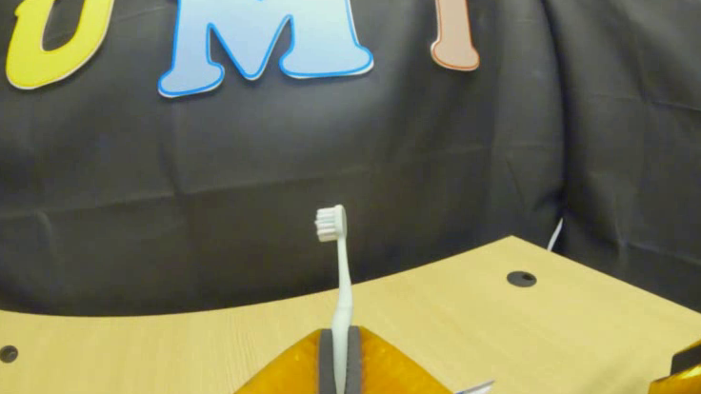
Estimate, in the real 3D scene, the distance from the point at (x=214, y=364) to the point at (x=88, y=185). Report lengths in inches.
16.3 inches.
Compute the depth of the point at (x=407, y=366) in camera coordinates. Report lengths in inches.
3.6 inches.
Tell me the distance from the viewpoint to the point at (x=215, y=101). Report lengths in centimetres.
48.5 centimetres.
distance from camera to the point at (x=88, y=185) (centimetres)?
39.9 centimetres.
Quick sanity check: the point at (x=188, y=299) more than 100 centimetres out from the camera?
No.
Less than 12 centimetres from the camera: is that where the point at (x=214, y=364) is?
No.
